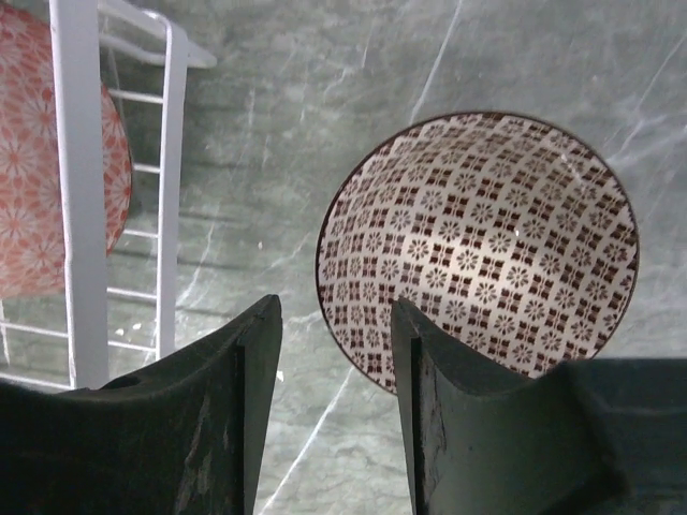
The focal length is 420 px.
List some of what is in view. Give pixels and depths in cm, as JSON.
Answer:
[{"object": "brown-patterned bowl", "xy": [483, 246], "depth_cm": 19.6}]

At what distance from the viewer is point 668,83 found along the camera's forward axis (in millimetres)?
187

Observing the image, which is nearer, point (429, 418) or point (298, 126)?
point (429, 418)

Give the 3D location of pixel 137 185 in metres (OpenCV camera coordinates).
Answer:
(-0.108, -0.035, 0.212)

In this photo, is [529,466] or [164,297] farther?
[164,297]

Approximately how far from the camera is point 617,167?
0.649ft

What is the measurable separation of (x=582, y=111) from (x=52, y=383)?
321 millimetres

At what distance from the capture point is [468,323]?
0.198 metres

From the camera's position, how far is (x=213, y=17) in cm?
19.0

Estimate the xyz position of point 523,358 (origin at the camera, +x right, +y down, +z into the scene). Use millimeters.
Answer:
(74, 45, 182)

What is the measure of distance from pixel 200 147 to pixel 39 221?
0.085 meters

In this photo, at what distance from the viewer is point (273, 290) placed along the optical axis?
0.223 m

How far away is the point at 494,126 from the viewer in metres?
0.142

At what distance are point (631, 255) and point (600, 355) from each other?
100 millimetres

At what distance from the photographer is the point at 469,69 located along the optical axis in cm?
19.0

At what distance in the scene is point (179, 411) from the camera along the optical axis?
0.203 feet

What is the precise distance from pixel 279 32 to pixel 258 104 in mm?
33
